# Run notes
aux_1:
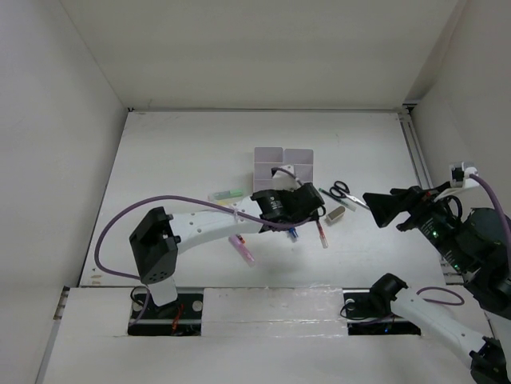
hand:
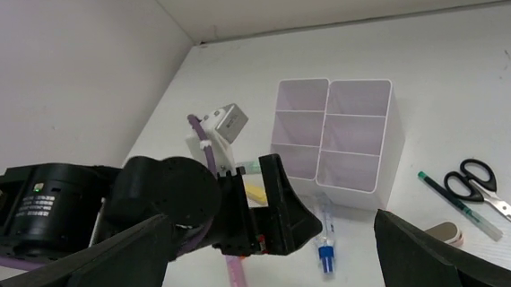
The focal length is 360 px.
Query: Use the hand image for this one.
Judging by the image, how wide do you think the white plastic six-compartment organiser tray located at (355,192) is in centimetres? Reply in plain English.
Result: Probably around 21.3 cm.
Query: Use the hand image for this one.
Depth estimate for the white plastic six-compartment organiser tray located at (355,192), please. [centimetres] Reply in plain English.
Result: Depth: 50.4 cm.
